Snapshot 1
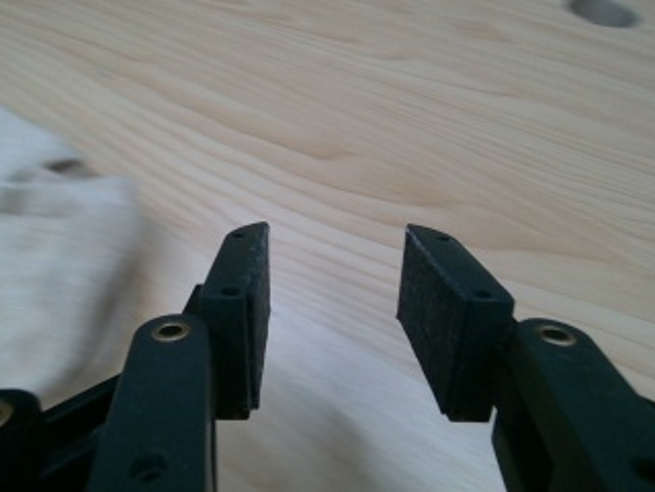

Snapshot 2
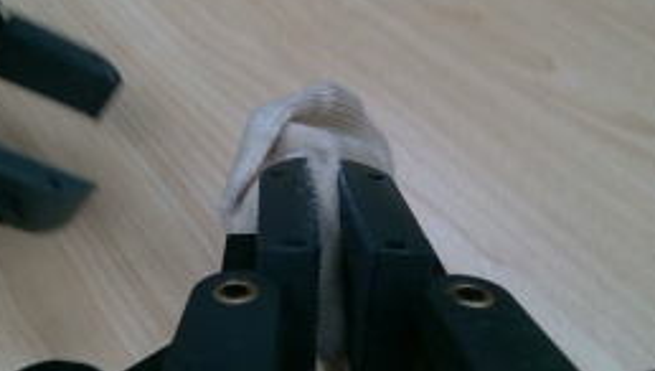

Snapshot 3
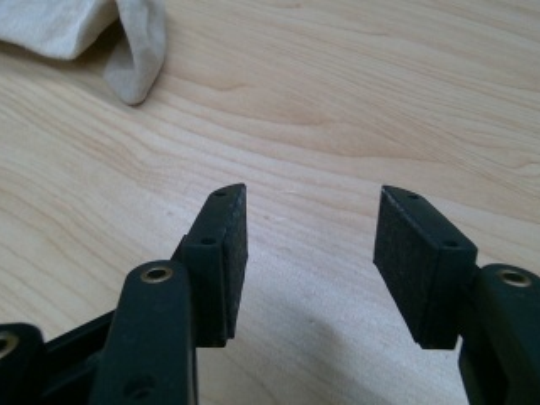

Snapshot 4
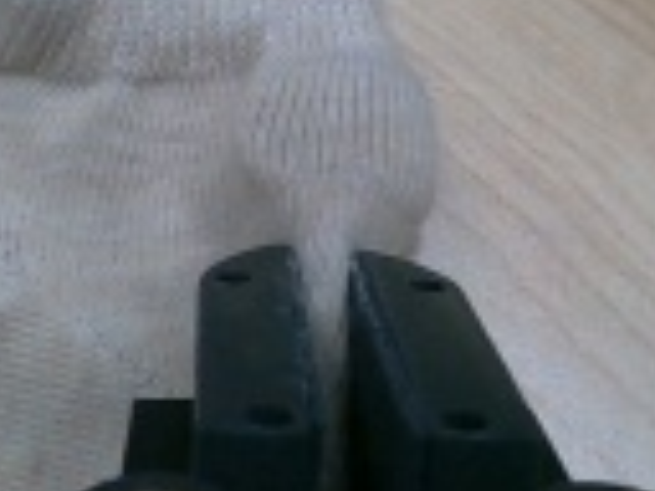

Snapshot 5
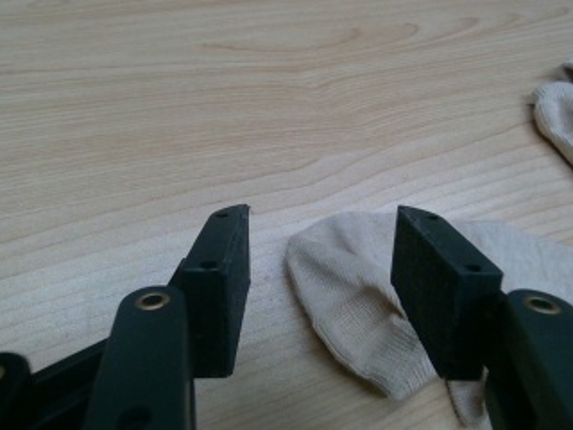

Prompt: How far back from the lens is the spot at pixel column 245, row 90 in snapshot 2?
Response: ~9.4 inches

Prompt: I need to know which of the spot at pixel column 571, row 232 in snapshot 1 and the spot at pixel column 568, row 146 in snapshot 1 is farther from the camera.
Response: the spot at pixel column 568, row 146 in snapshot 1

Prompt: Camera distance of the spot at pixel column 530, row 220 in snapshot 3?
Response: ~6.3 inches

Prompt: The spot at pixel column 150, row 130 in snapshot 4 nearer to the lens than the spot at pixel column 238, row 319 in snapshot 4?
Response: no

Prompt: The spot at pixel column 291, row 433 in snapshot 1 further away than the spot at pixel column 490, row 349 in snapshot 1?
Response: yes

